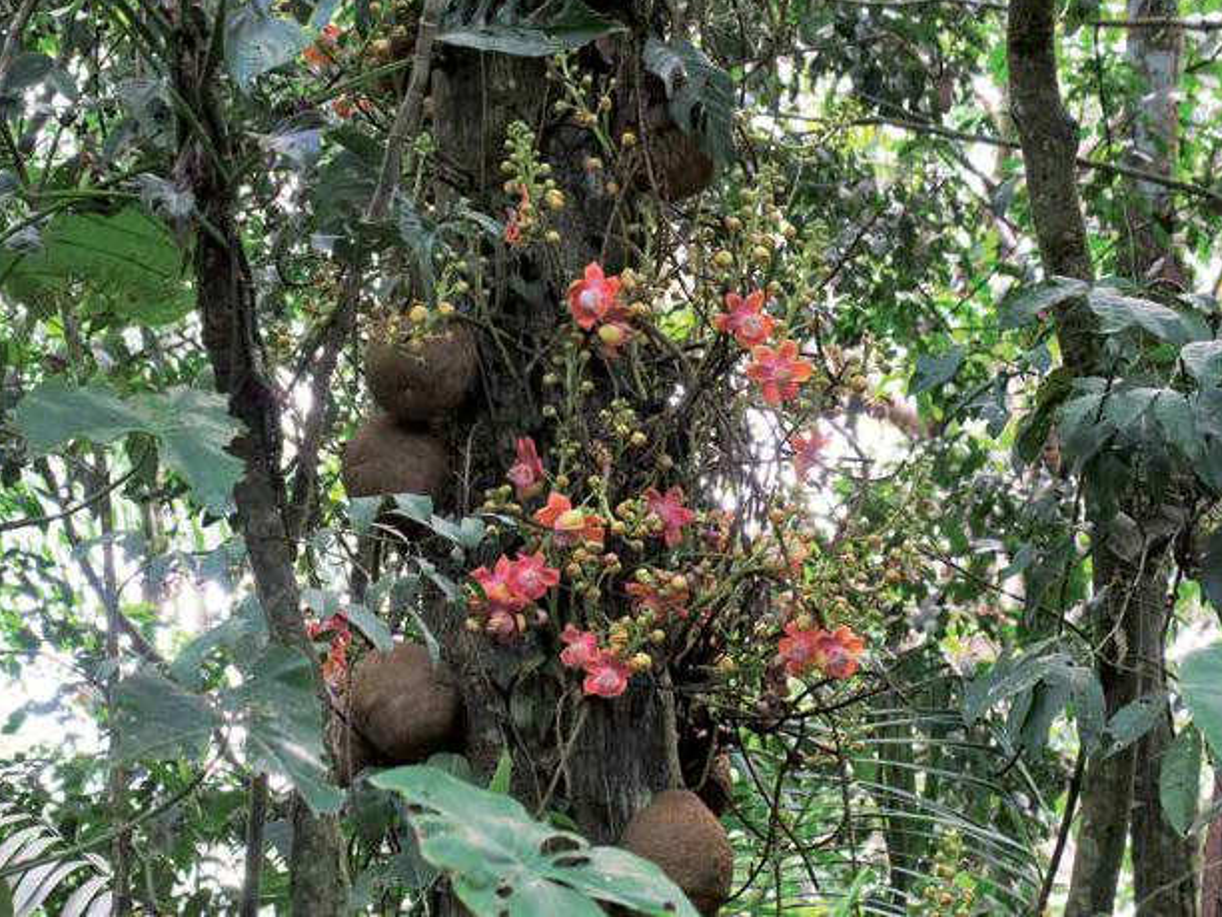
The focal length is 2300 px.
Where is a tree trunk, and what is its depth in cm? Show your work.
Position in the image: (590, 230)
Edges: (512, 56), (590, 836)
Span in the image = √((590 − 512)² + (836 − 56)²) = 784 px
Physical span ≈ 123.6 cm
Distance from the camera = focal length × physical span / span in the image = 2300 × 123.6 / 784 = 362.6 cm
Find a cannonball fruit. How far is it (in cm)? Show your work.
Position in the image: (406, 704)
Edges: (368, 656), (442, 752)
Span in the image = √((442 − 368)² + (752 − 656)²) = 121 px
Physical span ≈ 18.8 cm
Distance from the camera = focal length × physical span / span in the image = 2300 × 18.8 / 121 = 357.4 cm
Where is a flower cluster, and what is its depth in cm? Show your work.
Position in the image: (510, 594)
Edges: (484, 628), (542, 554)
Span in the image = √((542 − 484)² + (628 − 554)²) = 94 px
Physical span ≈ 14.2 cm
Distance from the camera = focal length × physical span / span in the image = 2300 × 14.2 / 94 = 347.4 cm
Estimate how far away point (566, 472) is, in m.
3.615
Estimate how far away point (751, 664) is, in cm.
362.7
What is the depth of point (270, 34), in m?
2.980
